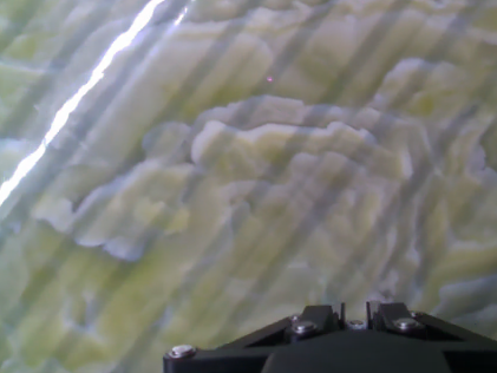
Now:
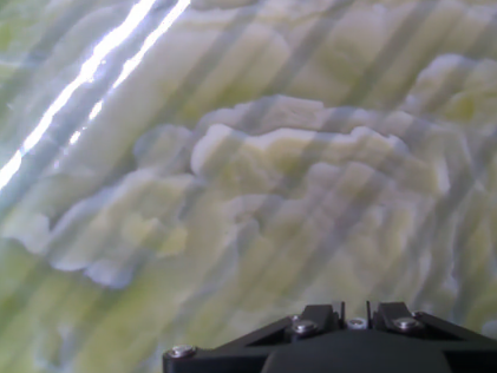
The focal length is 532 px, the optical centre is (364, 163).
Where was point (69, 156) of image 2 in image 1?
[87, 149]
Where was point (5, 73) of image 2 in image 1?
[31, 79]
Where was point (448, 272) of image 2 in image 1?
[410, 245]
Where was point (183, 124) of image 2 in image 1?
[184, 121]
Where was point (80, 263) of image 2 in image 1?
[100, 240]
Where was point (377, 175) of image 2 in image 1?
[350, 163]
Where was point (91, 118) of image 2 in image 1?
[105, 117]
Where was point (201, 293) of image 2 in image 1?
[201, 264]
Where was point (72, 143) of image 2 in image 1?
[89, 138]
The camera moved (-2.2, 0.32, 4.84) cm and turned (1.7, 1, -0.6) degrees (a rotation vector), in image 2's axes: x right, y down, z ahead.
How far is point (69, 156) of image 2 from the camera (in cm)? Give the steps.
In image 1: (87, 149)
Lens distortion: small
Without the rotation = (87, 149) rotated by (-1.7, -1, 0.6) degrees = (75, 162)
Parallax in x = 75 − 69 = 6 px, too small to triangulate
Estimated depth ≈ 29.3 cm
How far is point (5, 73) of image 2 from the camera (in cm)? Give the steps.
In image 1: (31, 79)
Lens distortion: small
Without the rotation = (31, 79) rotated by (-1.7, -1, 0.6) degrees = (20, 91)
Parallax in y = 91 − 73 = 18 px
Pixels from centre = 91 − 163 = -72 px
Depth = (focal length × move down − pixels from centre × move ahead) / parallax = (532 × 0.32 − (-72) × 4.84) / 18 = (170.24 − (-348.48)) / 18 = 518.72 / 18 = 28.8 cm
